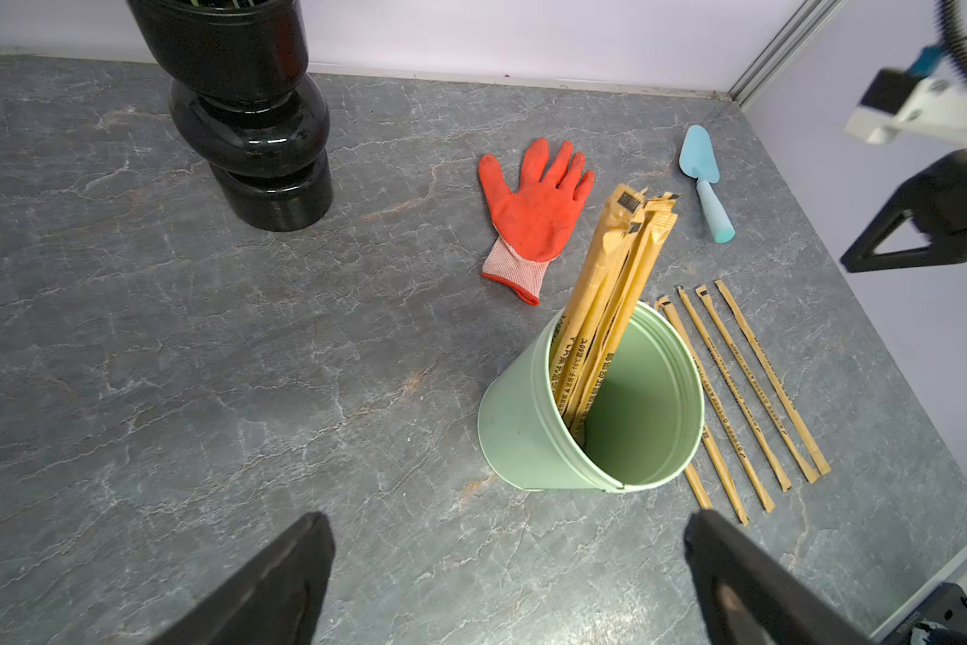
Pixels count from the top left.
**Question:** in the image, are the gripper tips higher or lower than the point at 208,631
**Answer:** higher

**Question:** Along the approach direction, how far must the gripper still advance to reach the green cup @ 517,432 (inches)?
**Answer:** 4.7 inches

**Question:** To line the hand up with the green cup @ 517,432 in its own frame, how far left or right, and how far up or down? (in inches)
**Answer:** 0.4 inches right, 3.0 inches down

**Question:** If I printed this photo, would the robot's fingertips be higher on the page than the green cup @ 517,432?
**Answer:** no

